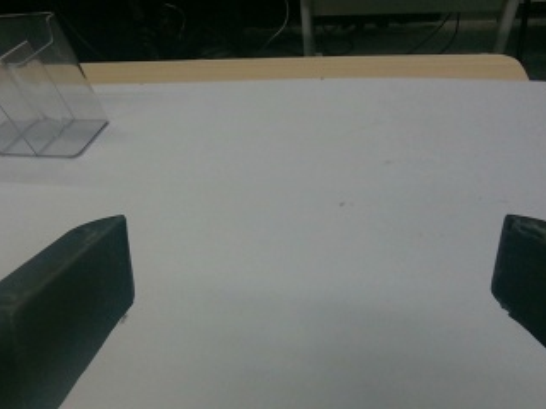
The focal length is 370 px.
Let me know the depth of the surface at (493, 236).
Looks like 20.8 centimeters.
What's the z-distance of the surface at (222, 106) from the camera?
I'd estimate 34.1 centimeters.
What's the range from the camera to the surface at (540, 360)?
The depth is 16.1 centimeters.
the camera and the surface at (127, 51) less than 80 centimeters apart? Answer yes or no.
no
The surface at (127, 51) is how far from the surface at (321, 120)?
I get 140.9 centimeters.
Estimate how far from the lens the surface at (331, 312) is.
Somewhere near 19.0 centimeters.
